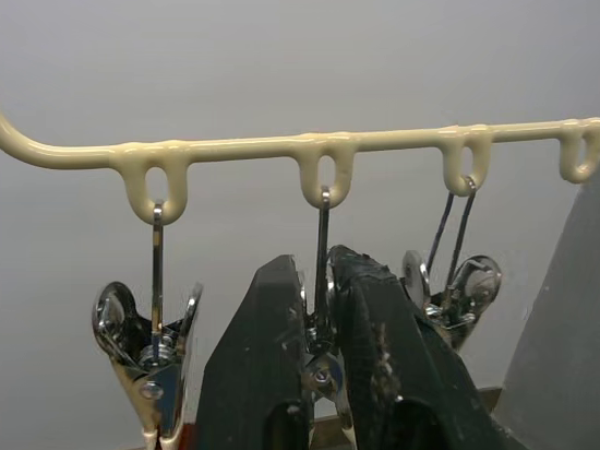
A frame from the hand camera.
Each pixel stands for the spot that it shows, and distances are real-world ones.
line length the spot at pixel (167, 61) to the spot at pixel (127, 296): 55.6 centimetres
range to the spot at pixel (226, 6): 61.8 centimetres
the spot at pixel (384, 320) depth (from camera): 7.0 centimetres
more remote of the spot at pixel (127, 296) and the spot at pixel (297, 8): the spot at pixel (297, 8)
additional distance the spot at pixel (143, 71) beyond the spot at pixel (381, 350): 55.4 centimetres
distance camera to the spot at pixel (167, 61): 62.3 centimetres
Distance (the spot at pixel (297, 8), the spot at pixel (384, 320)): 67.0 centimetres
